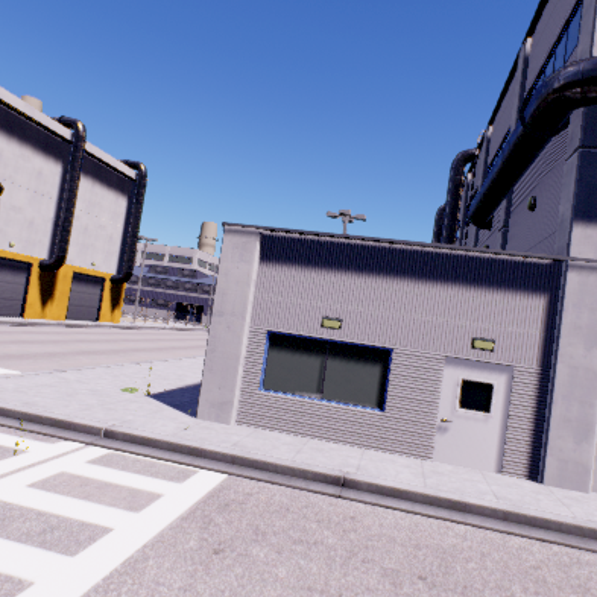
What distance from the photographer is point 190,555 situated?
5.91m

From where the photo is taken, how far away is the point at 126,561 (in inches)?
219

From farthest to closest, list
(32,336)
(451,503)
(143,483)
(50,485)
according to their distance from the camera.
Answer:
(32,336), (451,503), (143,483), (50,485)

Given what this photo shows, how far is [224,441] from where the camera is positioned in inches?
407

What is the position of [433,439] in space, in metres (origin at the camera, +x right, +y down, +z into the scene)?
(3.10, 3.24, 11.11)

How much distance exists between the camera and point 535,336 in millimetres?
10855

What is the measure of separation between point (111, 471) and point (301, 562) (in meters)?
3.97

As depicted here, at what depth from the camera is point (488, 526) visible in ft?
26.6

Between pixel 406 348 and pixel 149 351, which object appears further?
pixel 149 351

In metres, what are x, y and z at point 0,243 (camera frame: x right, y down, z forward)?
(-21.82, -3.99, 35.71)

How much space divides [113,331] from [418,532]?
38148 millimetres

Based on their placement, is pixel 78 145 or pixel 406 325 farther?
pixel 78 145

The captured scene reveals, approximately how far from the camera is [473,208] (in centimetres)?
2073

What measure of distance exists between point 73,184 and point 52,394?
31873 mm

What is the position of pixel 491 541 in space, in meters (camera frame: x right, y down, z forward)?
(3.03, 3.82, 7.62)

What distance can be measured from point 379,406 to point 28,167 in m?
36.5

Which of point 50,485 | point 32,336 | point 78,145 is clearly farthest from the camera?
point 78,145

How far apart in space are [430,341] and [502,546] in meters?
4.74

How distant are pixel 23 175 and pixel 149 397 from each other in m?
30.9

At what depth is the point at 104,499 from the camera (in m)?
7.19

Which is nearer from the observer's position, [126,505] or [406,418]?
[126,505]

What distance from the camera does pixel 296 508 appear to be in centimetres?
788

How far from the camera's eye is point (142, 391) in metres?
14.7
